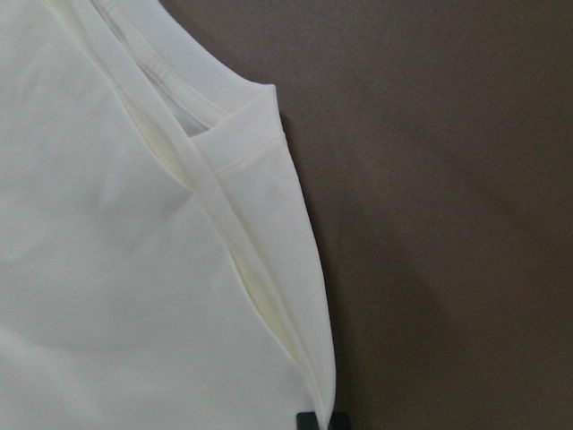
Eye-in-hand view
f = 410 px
how far away is the spot at x=263, y=121 from the camera in this shot
Round it.
Answer: About 19 centimeters.
Measure the straight-line distance from the spot at x=149, y=202 to the spot at x=252, y=169. Round it.
Answer: ~5 centimeters
What distance is there between the spot at x=334, y=34 and the spot at x=459, y=278? Round it.
Answer: roughly 12 centimeters
